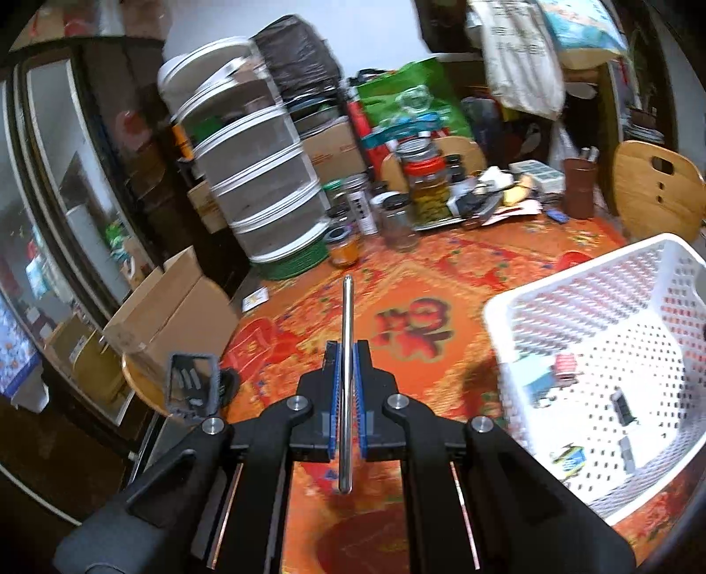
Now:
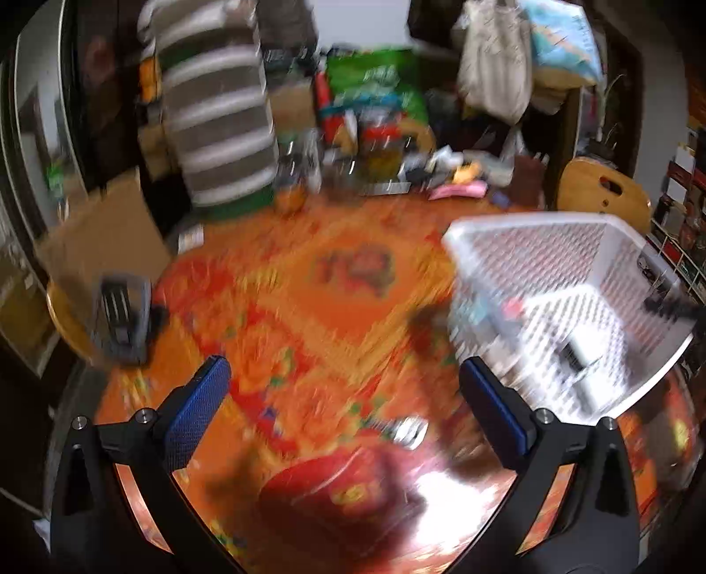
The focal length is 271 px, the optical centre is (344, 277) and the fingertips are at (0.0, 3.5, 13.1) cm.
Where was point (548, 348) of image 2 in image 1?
[599, 403]
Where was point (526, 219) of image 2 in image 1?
[571, 270]
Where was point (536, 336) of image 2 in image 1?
[588, 390]
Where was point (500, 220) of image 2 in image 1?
[543, 281]
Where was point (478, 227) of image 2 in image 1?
[523, 293]
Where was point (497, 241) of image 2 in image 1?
[543, 304]
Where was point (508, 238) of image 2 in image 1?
[555, 297]
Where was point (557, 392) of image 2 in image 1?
[602, 454]
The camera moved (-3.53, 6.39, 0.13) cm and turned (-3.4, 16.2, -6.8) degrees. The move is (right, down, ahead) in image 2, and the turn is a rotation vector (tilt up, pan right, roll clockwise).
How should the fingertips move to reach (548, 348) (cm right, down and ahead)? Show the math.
In image 1: (599, 403)
Lens distortion: too large to triangulate
Depth ≈ 23.9 cm
Right of the camera ≈ 23.5 cm
Down from the camera ≈ 8.2 cm
From the fingertips = (right, down, depth) - fingertips = (23.5, 8.2, 23.9) - (0.0, 3.5, 13.1) = (23.5, 4.7, 10.8) cm
Would closing now pinch that exact spot? no
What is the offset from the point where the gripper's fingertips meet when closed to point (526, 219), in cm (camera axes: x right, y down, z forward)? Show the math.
In image 1: (571, 270)
Lens distortion: too large to triangulate
Depth ≈ 23.8 cm
Right of the camera ≈ 19.4 cm
Down from the camera ≈ -6.2 cm
From the fingertips = (right, down, depth) - fingertips = (19.4, -6.2, 23.8) - (0.0, 3.5, 13.1) = (19.4, -9.7, 10.7) cm
Would closing now pinch that exact spot? no
